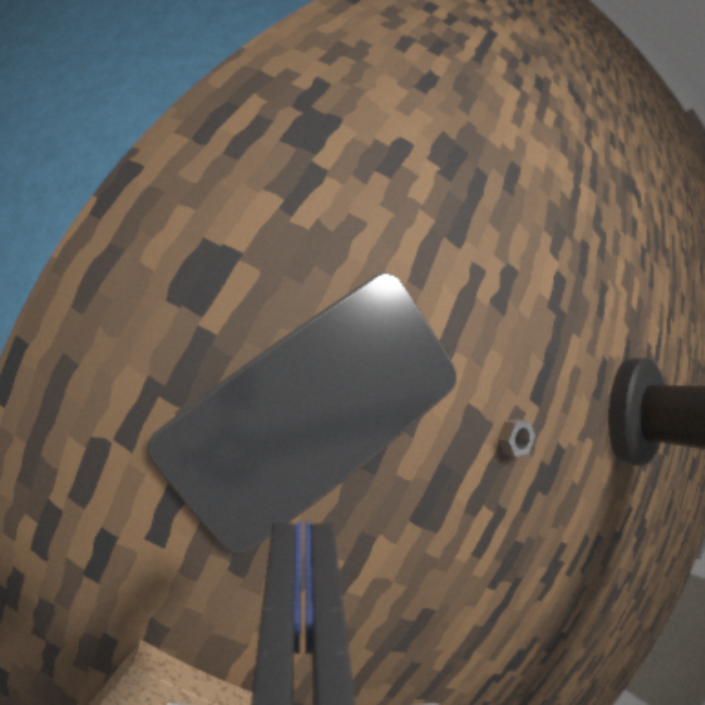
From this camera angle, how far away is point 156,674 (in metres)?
0.100

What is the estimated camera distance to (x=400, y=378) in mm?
165

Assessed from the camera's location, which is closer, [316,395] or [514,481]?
[316,395]

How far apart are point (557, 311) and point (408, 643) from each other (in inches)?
9.20

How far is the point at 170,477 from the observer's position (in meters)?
0.128

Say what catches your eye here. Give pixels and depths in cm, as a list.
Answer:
- phone (304, 413): 14.9 cm
- box (145, 704): 9.3 cm
- nut (521, 441): 19.1 cm

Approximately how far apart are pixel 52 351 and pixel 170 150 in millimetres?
117

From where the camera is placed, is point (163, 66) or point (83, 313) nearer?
point (83, 313)

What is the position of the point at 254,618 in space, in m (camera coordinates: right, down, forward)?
(-0.046, 0.133, 0.139)

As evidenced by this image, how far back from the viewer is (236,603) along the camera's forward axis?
13.7 cm

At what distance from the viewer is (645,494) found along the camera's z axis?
0.252 m

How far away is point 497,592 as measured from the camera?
0.185 meters

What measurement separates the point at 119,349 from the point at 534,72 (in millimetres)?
436

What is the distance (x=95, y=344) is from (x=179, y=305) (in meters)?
0.043

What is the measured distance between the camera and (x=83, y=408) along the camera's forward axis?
126 millimetres

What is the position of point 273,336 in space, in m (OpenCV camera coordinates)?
(-0.035, -0.007, 0.156)

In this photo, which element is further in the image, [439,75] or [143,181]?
[439,75]

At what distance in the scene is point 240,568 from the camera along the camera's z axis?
0.460 ft
